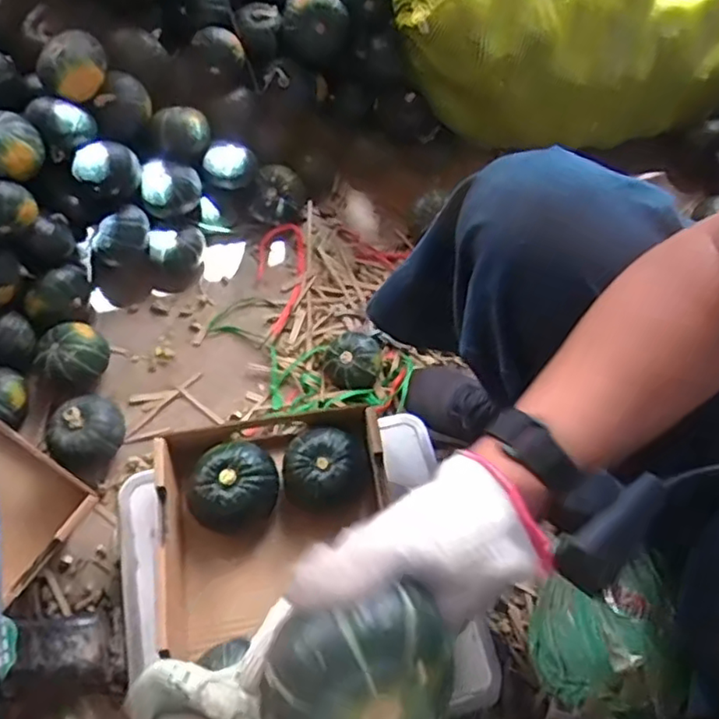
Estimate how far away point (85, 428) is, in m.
0.70
